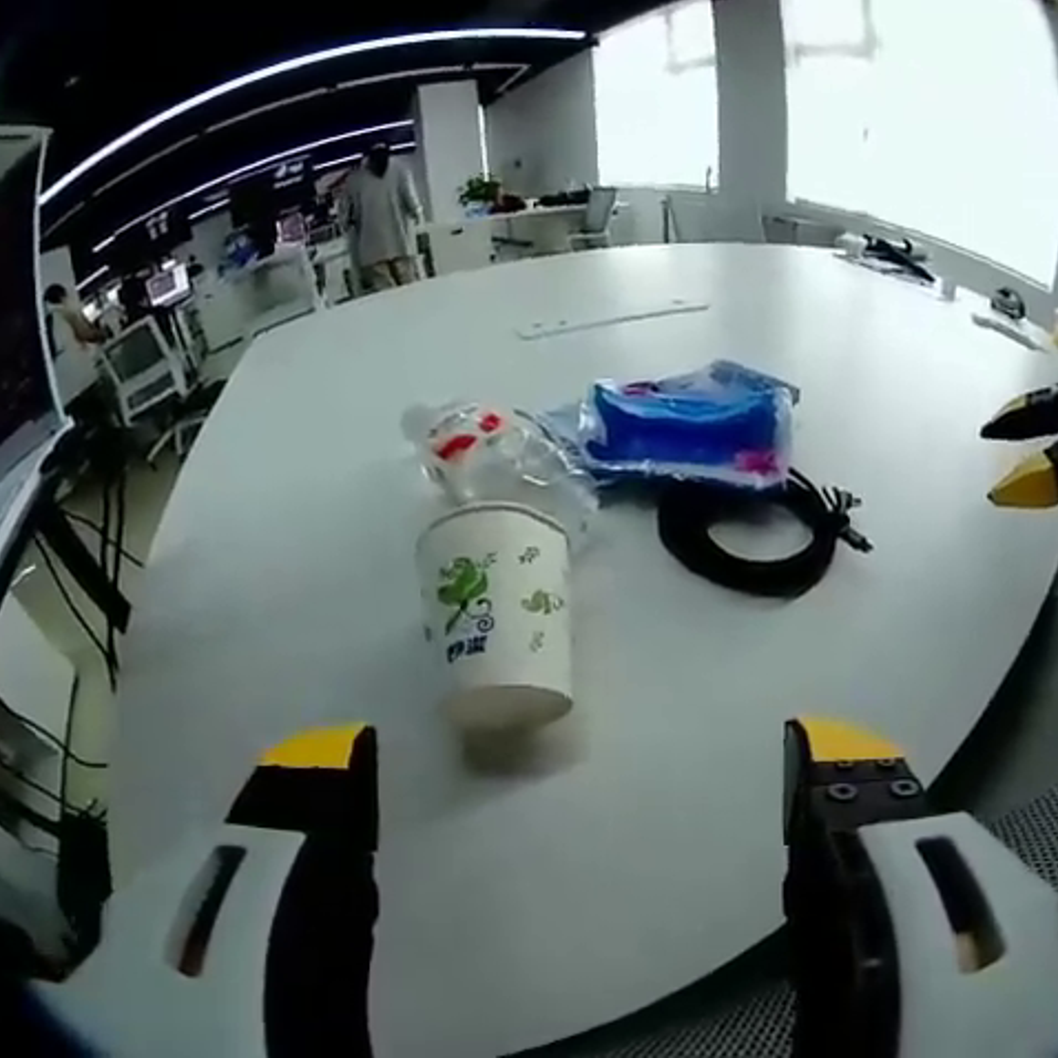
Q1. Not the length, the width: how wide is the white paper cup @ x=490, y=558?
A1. Around 5.7 cm

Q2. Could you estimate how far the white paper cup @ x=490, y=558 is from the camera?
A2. Around 18.2 cm

